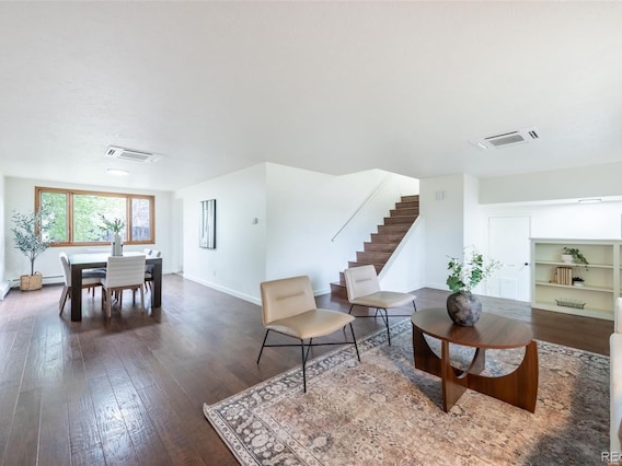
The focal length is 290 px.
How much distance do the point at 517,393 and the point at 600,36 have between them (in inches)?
88.5

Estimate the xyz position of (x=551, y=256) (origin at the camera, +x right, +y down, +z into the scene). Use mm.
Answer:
(3723, 361, 4267)

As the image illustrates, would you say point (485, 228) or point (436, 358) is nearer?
point (436, 358)

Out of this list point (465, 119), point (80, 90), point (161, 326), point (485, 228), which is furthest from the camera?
point (485, 228)

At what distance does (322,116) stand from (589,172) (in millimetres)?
4641

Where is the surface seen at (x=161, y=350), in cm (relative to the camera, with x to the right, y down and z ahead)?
(-150, 119, 295)

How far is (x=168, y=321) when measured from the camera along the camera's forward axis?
3.92 meters

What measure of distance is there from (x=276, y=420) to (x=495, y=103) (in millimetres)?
2978

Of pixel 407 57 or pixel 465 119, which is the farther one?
pixel 465 119

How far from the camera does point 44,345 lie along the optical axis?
3127 millimetres

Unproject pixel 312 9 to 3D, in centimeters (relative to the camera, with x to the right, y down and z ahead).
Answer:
(1, -112, 143)

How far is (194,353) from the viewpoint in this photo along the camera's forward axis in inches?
113

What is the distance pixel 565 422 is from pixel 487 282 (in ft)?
15.2

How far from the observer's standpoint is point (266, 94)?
2.31 metres

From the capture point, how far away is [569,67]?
185 centimetres

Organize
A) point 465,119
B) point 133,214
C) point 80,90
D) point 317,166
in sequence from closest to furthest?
point 80,90 < point 465,119 < point 317,166 < point 133,214

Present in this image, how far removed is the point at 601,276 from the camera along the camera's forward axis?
3917mm

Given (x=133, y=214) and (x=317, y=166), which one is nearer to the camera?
(x=317, y=166)

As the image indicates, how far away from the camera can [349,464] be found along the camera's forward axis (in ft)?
4.82

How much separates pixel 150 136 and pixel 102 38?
177 centimetres

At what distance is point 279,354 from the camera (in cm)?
279

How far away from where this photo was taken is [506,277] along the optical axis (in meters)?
5.64

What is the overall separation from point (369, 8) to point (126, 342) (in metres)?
3.69
